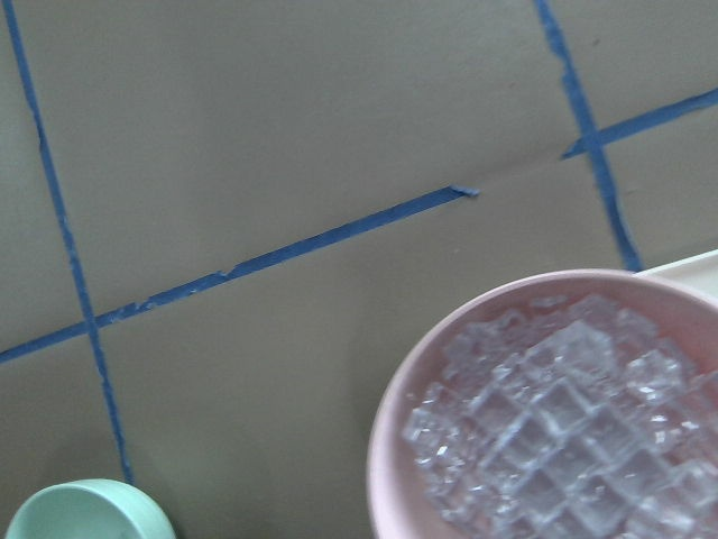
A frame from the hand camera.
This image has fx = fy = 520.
Check if the spot at 141,115 is closer to camera than the spot at 390,494. -> no
Check if the spot at 695,274 is closer to camera than the spot at 344,428. -> yes
Depth to the spot at 321,180, please. Use inches. -> I'd say 14.8 in.
Please tell me the depth of the spot at 394,246 as seen from the camera. Use inches. -> The depth is 14.2 in.
